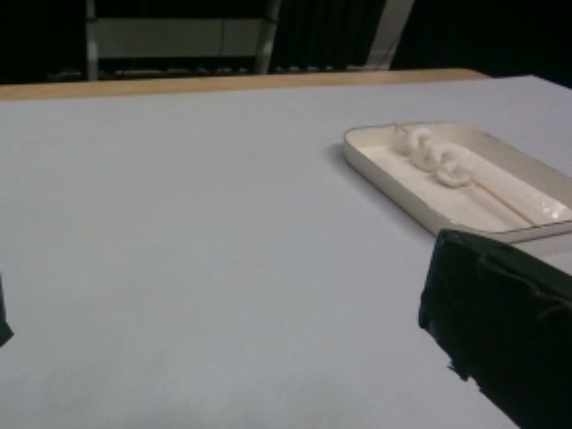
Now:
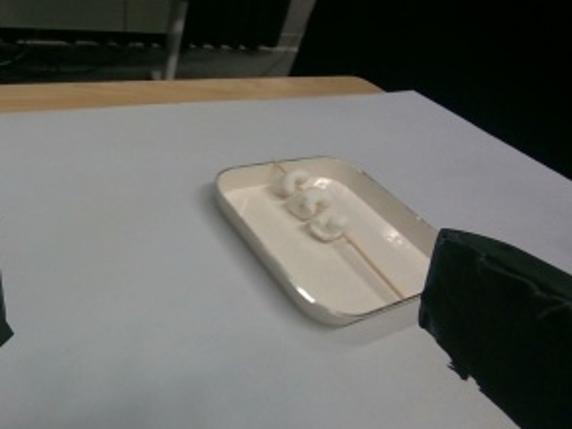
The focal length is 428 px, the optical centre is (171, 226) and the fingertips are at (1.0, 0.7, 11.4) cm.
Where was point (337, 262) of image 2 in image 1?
[469, 203]
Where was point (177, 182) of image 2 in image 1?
[305, 144]
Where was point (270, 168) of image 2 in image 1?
[392, 129]
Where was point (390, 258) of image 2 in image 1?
[522, 198]
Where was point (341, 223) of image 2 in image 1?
[468, 168]
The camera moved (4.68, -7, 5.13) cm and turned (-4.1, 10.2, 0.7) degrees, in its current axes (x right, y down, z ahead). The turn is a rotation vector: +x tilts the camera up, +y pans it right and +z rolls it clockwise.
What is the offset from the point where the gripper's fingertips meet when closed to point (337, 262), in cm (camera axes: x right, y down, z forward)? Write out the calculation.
Match in image 1: (469, 203)
Lens distortion: small
With the camera's turn undone = (469, 203) rotated by (4.1, -10.2, -0.7) degrees = (368, 173)
Disparity in y = 173 − 262 = -89 px
Pixels from centre = 173 − 226 = -53 px
Depth = (focal length × move down − pixels from centre × move ahead) / disparity = (428 × (-7) − (-53) × 5.13) / (-89) = (-2996 − (-271.89)) / (-89) = -2724.11 / (-89) = 30.6 cm
Right of the camera = (x − centre x) × depth / focal length = (337 − 171) × 30.6 / 428 = 11.9 cm
Down from the camera = (y − centre y) × depth / focal length = (262 − 226) × 30.6 / 428 = 2.6 cm
From the fingertips = (right, down, depth) − fingertips = (11.9, 2.6, 30.6) − (1.0, 0.7, 11.4) = (10.9, 1.9, 19.2) cm
Between the fingers? no
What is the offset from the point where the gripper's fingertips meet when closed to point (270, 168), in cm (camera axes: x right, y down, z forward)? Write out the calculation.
Match in image 1: (392, 129)
Lens distortion: small
With the camera's turn undone = (392, 129) rotated by (4.1, -10.2, -0.7) degrees = (304, 102)
Disparity in y = 102 − 168 = -66 px
Pixels from centre = 102 − 226 = -124 px
Depth = (focal length × move down − pixels from centre × move ahead) / disparity = (428 × (-7) − (-124) × 5.13) / (-66) = (-2996 − (-636.12)) / (-66) = -2359.88 / (-66) = 35.8 cm
Right of the camera = (x − centre x) × depth / focal length = (270 − 171) × 35.8 / 428 = 8.3 cm
Down from the camera = (y − centre y) × depth / focal length = (168 − 226) × 35.8 / 428 = -4.9 cm
From the fingertips = (right, down, depth) − fingertips = (8.3, -4.9, 35.8) − (1.0, 0.7, 11.4) = (7.3, -5.6, 24.4) cm
Between the fingers? no
